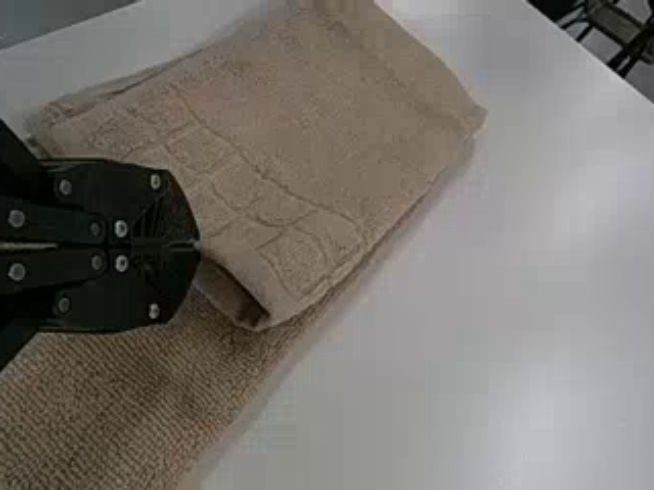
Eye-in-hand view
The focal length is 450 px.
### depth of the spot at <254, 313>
About 21.4 cm

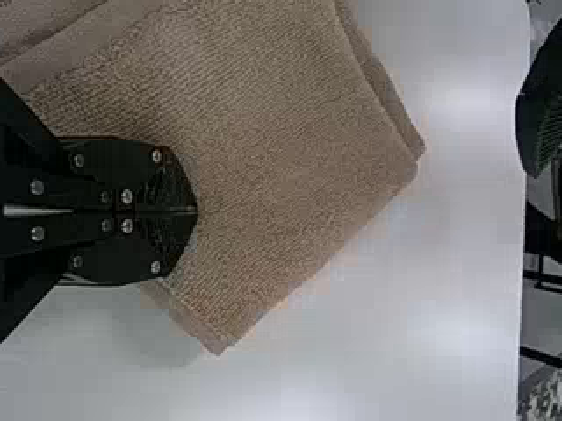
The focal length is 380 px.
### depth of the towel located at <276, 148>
About 23.3 cm

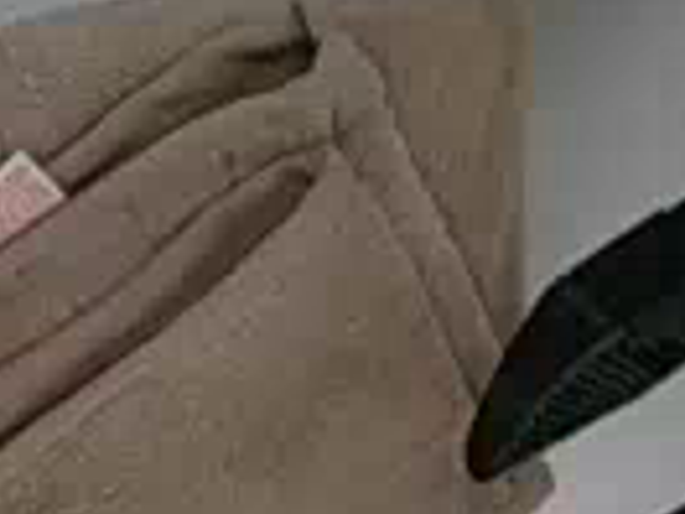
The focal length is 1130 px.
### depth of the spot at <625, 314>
About 27.0 cm

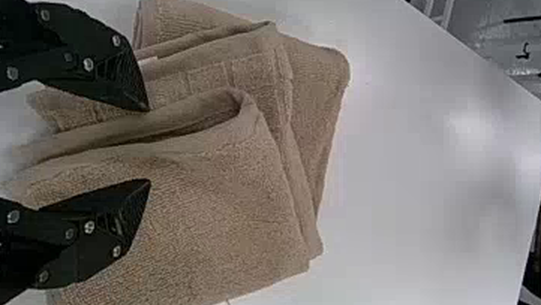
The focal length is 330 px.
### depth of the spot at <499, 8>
About 199.3 cm

